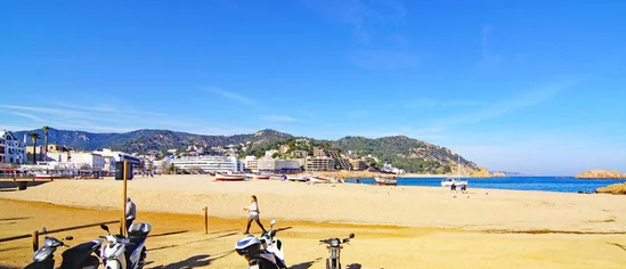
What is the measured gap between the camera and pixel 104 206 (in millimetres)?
25358

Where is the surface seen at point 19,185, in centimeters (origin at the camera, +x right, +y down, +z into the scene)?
(-2830, 491, 4036)

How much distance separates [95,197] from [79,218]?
1190 centimetres

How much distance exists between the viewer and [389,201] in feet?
86.7

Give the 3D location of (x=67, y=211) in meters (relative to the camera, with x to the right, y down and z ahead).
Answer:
(-13.47, 4.24, 22.95)

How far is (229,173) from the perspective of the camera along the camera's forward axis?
251ft

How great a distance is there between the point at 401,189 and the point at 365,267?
146 feet

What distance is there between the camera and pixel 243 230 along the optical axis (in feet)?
51.2

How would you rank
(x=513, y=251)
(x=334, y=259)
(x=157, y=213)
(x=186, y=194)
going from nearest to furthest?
1. (x=334, y=259)
2. (x=513, y=251)
3. (x=157, y=213)
4. (x=186, y=194)

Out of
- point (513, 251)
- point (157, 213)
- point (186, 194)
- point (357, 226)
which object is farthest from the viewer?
point (186, 194)

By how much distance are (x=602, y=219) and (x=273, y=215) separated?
16.7m

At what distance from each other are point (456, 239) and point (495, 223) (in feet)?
20.8

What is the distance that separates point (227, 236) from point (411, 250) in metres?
6.23

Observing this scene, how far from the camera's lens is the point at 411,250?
454 inches

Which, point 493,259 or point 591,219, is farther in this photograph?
point 591,219

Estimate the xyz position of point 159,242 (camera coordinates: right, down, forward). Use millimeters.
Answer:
(-4804, 3370, 13002)

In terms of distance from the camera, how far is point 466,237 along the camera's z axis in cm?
1433

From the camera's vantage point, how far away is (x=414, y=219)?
20.1 metres

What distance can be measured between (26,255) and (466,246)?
465 inches

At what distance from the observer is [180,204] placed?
2508cm

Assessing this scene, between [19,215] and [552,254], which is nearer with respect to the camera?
[552,254]

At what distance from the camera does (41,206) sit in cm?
2526
